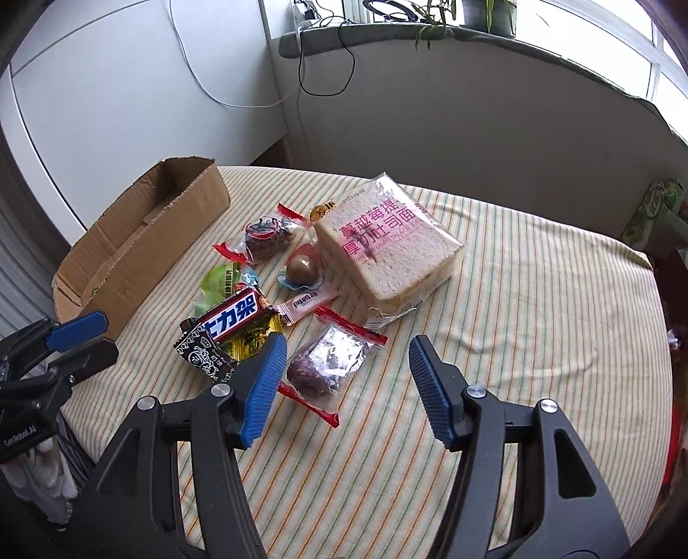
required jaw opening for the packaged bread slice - 8 cm
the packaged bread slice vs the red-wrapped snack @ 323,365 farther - The packaged bread slice
